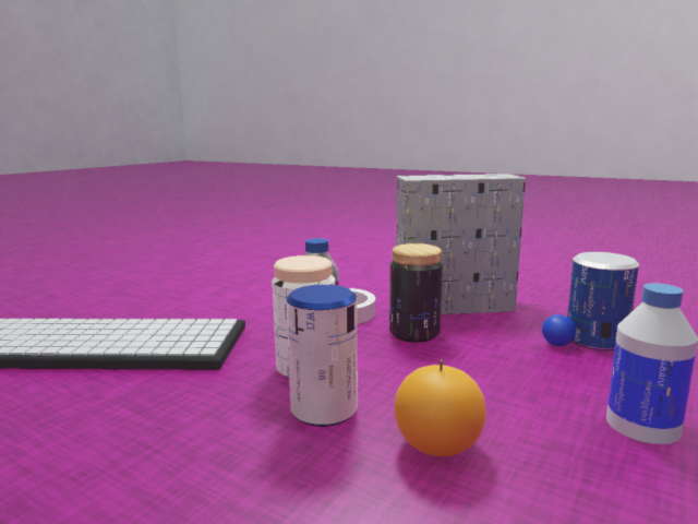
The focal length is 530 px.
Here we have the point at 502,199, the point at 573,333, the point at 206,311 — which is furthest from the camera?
the point at 206,311

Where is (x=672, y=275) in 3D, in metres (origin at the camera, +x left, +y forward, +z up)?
(-0.594, 0.965, -0.025)

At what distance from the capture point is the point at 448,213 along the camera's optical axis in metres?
0.741

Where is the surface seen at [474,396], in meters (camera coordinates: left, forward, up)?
(-0.103, 0.428, -0.110)

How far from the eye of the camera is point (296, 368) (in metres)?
0.485

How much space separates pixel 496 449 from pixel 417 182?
1.260 ft

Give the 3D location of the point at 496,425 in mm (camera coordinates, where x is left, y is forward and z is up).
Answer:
(-139, 493, -153)

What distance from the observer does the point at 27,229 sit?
1.459 metres

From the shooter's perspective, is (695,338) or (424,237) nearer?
(695,338)

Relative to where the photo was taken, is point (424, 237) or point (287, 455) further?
point (424, 237)

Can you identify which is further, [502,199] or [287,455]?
[502,199]

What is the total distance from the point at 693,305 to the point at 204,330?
73.0 cm

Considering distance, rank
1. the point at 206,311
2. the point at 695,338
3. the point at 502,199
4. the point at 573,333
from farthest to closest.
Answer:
the point at 206,311
the point at 502,199
the point at 573,333
the point at 695,338

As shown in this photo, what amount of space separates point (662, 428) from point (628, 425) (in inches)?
1.03

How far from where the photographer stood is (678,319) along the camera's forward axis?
44.7cm

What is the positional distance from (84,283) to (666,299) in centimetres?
90.6

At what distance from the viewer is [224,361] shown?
623mm

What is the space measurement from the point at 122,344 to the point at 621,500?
1.792 ft

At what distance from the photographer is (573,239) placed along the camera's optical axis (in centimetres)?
127.0

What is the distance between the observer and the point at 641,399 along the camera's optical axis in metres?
0.458

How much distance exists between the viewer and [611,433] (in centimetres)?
47.7

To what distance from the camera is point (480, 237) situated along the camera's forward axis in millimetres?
754

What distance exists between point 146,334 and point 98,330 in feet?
0.232
